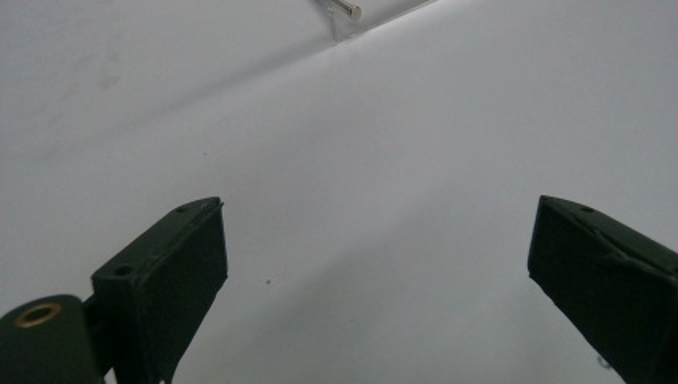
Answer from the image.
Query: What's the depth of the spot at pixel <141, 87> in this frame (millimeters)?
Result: It's roughly 206mm from the lens.
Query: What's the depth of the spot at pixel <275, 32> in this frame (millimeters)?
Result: It's roughly 224mm from the lens.
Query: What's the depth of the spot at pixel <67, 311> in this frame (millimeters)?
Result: It's roughly 61mm from the lens.
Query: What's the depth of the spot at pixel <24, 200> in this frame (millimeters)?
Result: It's roughly 170mm from the lens.
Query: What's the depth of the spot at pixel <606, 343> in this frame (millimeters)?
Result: It's roughly 71mm from the lens.
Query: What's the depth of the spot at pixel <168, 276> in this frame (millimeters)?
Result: It's roughly 69mm from the lens.
